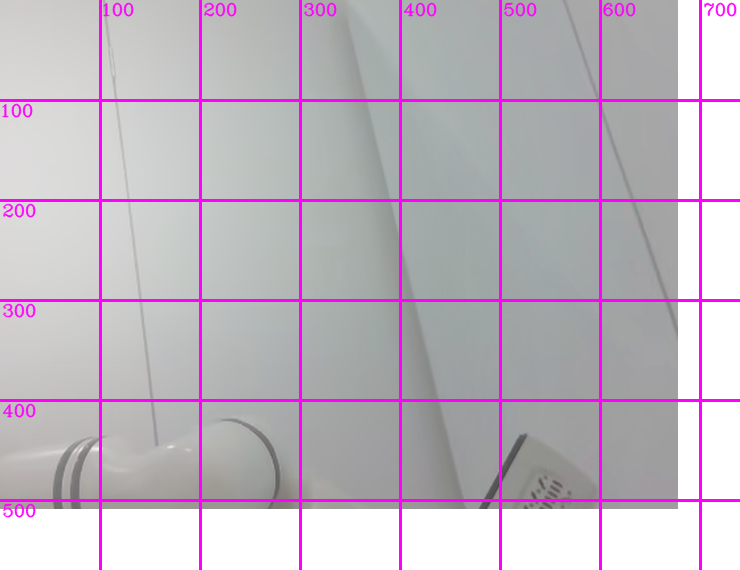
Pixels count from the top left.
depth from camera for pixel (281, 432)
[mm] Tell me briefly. From the lens, pixel (281, 432) is about 1013 mm away.
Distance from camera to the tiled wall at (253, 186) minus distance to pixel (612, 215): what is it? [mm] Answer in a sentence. Seen from the camera, the tiled wall at (253, 186) lies further off than pixel (612, 215) by about 335 mm.
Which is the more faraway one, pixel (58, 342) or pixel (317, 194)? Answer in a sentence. In terms of distance to the camera, between pixel (58, 342) and pixel (317, 194) the larger belongs to pixel (317, 194).
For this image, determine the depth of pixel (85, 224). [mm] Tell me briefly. Pixel (85, 224) appears at a camera distance of 1004 mm.
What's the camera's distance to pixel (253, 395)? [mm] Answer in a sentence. In this image, the depth of pixel (253, 395) is roughly 1017 mm.
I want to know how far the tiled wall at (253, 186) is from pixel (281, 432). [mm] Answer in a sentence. Measured point to point, the tiled wall at (253, 186) and pixel (281, 432) are 338 mm apart.
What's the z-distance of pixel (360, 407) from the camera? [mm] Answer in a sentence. From the viewpoint of this photo, pixel (360, 407) is 1063 mm away.
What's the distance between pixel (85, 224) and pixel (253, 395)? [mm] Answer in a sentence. Pixel (253, 395) lies at a distance from pixel (85, 224) of about 303 mm.
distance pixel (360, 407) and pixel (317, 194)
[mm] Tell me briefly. distance from pixel (360, 407) to pixel (317, 194) is roughly 306 mm
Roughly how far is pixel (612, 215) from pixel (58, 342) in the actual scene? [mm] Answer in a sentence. A straight line from pixel (612, 215) to pixel (58, 342) would be 632 mm long.
